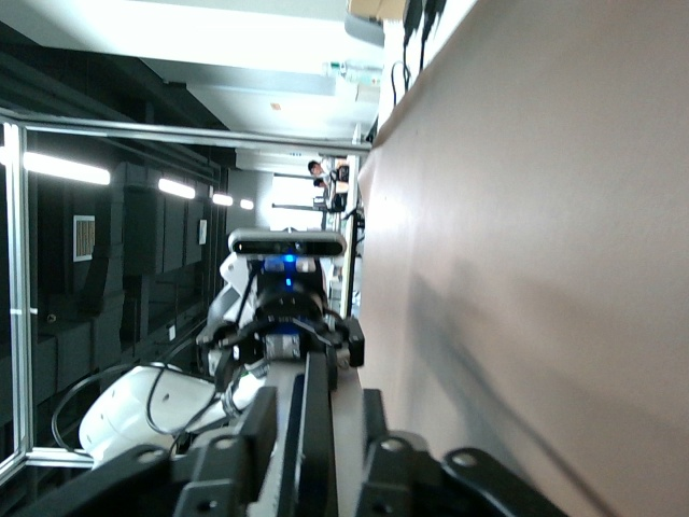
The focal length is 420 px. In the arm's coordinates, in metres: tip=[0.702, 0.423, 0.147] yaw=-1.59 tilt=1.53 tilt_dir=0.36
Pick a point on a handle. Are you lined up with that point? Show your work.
Handle: pixel (318, 409)
Where the gripper would land if lowered vertically: (654, 428)
Gap right in the picture ~ -0.007 m
Gap up in the picture ~ 0.007 m
Picture right, in the arm's axes = (cos(yaw), sin(yaw)) = (cos(-1.59), sin(-1.59)) = (-0.019, -1.000)
Picture up, in the arm's axes = (-sin(yaw), cos(yaw)) = (1.000, -0.019)
Move = gap right * picture right + gap up * picture up = -0.007 * (-0.019, -1.000) + 0.007 * (1.000, -0.019) = (0.007, 0.007) m
Target = tip + move = (0.702, 0.423) + (0.007, 0.007) = (0.709, 0.430) m
Length of the move = sqrt(0.007**2 + 0.007**2) = 0.010 m
Lined up (within 0.02 m)? 0.010 < 0.02, so yes
